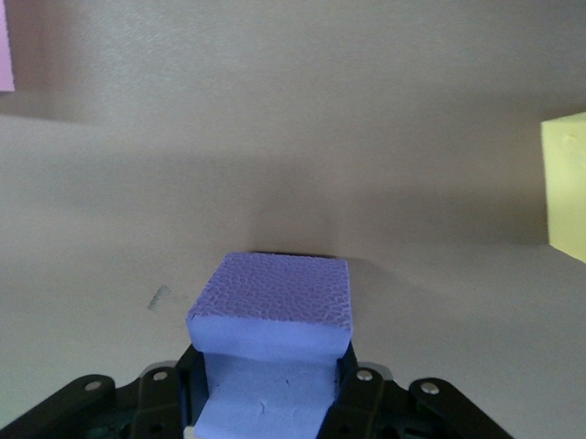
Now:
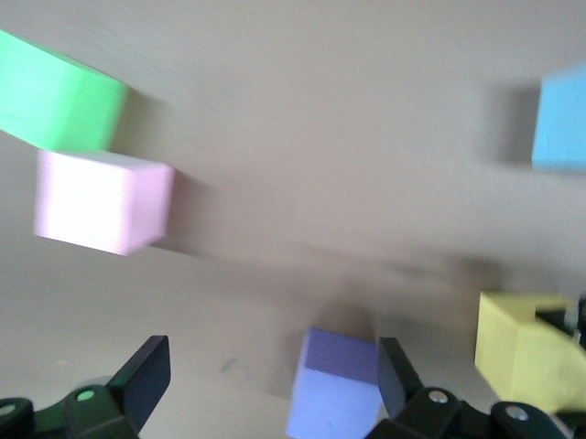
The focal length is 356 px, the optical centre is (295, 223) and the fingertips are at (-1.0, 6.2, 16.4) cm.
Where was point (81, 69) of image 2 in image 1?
out of view
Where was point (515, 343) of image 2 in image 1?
out of view
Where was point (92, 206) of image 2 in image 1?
out of view
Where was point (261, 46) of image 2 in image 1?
out of view
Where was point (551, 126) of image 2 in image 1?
out of view
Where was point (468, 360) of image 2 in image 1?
[536, 248]
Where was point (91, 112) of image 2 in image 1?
out of view
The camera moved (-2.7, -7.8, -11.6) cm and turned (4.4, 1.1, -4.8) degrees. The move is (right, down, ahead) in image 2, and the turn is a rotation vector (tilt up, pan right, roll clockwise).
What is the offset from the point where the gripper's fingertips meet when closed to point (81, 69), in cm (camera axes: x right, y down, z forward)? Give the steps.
Same point in image 1: out of view, so can't triangulate
Depth ≈ 23.5 cm
Right of the camera ≈ -14.3 cm
Down from the camera ≈ -10.3 cm
From the fingertips = (right, down, depth) − fingertips = (-14.3, -10.3, 23.5) − (-1.0, 6.2, 16.4) = (-13.3, -16.5, 7.1) cm
If I closed now, would that point be between the fingertips? no
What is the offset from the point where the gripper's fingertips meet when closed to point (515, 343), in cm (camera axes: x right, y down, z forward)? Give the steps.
Same point in image 1: out of view, so can't triangulate
Depth ≈ 22.4 cm
Right of the camera ≈ 14.0 cm
Down from the camera ≈ 7.7 cm
From the fingertips = (right, down, depth) − fingertips = (14.0, 7.7, 22.4) − (-1.0, 6.2, 16.4) = (15.0, 1.5, 6.0) cm
If I closed now, would that point be between the fingertips? no
